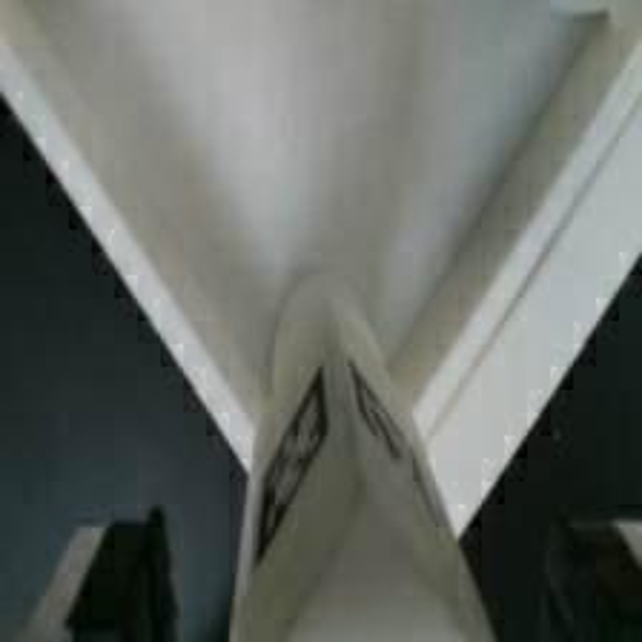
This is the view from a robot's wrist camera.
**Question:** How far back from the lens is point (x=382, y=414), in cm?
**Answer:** 9.4 cm

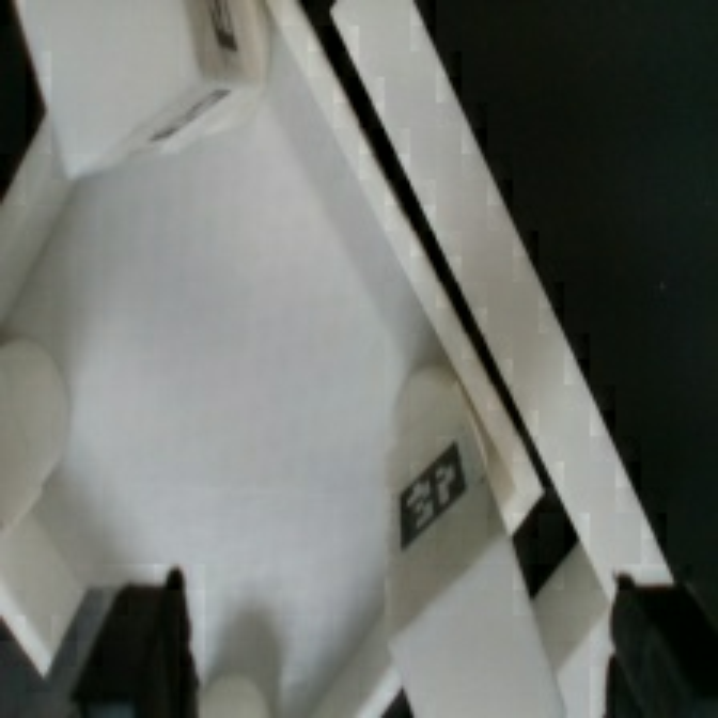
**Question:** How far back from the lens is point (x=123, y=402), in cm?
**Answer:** 20.5 cm

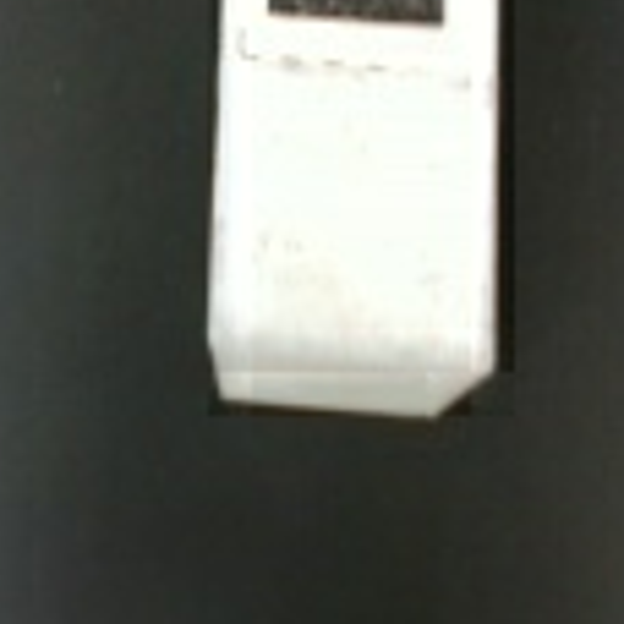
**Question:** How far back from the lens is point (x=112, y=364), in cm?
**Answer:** 12.1 cm

